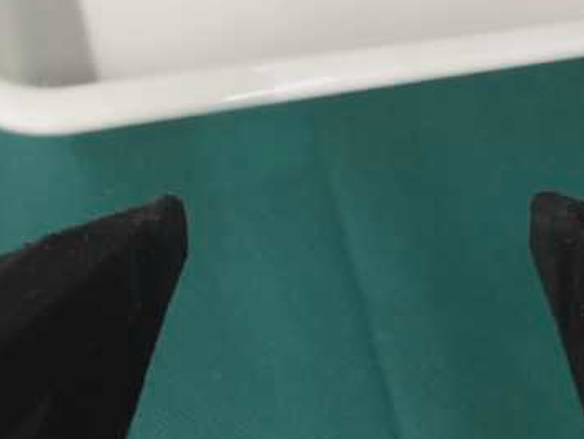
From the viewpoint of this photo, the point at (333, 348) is 274 mm away.
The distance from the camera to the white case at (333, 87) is 254 mm.
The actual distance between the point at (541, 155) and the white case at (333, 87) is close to 79 mm.
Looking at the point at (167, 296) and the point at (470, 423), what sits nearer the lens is the point at (167, 296).
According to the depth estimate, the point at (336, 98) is 298 mm from the camera.
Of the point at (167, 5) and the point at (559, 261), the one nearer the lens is the point at (559, 261).
